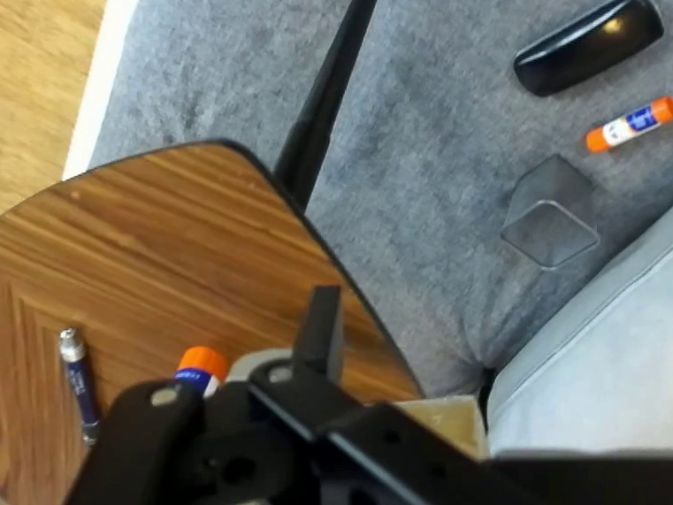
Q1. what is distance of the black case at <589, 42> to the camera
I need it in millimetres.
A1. Roughly 652mm.

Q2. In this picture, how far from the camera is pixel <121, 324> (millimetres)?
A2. Maybe 412mm.

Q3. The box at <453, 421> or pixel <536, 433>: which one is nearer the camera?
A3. The box at <453, 421> is nearer the lens.

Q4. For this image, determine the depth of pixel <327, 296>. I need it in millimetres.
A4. It's roughly 149mm from the lens.

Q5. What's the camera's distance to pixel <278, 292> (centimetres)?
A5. 36.8cm.

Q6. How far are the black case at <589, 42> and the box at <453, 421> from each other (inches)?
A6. That's roughly 18.3in.

